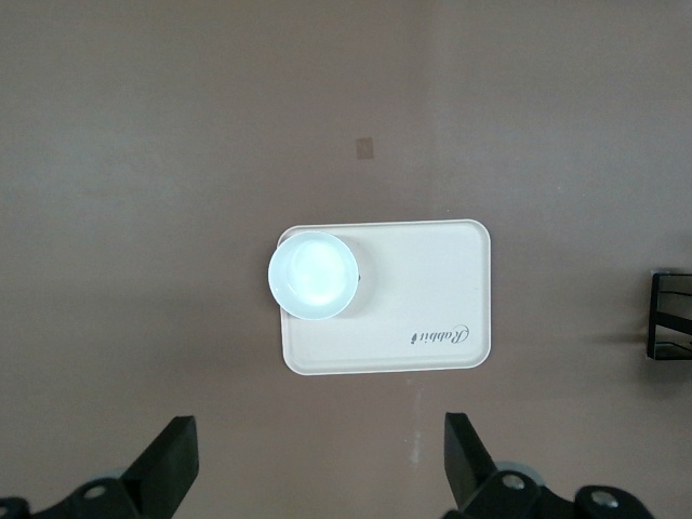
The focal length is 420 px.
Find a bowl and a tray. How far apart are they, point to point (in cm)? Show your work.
Bowl: pixel (314, 267), depth ≈ 58.9 cm
Tray: pixel (416, 316), depth ≈ 61.5 cm
Offset across the image ≈ 16.5 cm
Depth offset = 61.5 - 58.9 = 2.6 cm
Straight-line distance = √(offset across the image² + depth offset²) = √(16.5² + 2.6²) = 16.7 cm
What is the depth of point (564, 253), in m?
0.610
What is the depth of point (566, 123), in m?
0.591
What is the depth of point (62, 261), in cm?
60.1
